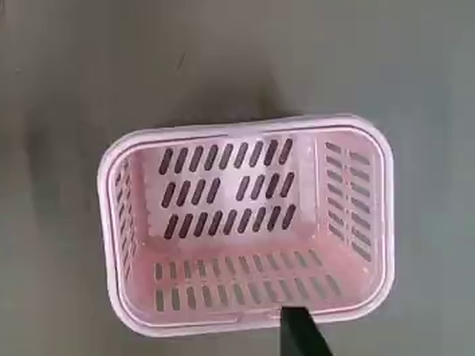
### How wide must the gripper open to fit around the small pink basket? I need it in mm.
277mm

